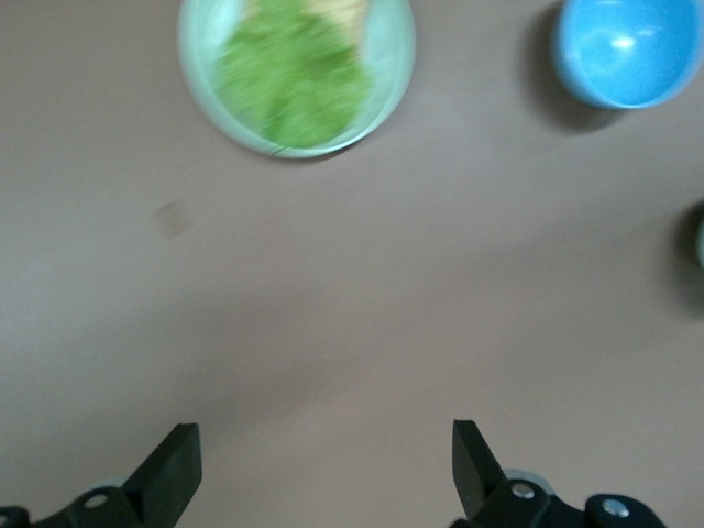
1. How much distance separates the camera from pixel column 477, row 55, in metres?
The camera sees pixel column 477, row 55 at a depth of 0.422 meters.
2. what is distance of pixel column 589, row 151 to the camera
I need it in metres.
The z-distance from the camera to pixel column 589, row 151 is 0.447 meters.
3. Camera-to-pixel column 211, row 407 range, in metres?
From where the picture was taken, pixel column 211, row 407 is about 0.433 meters away.
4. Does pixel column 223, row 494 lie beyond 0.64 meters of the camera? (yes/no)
No
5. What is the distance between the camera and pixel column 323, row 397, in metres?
The estimated depth of pixel column 323, row 397 from the camera is 0.445 meters.
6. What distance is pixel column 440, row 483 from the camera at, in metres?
The distance between the camera and pixel column 440, row 483 comes out to 0.472 meters.
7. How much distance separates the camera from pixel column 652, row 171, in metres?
The distance between the lens and pixel column 652, row 171 is 0.457 meters.
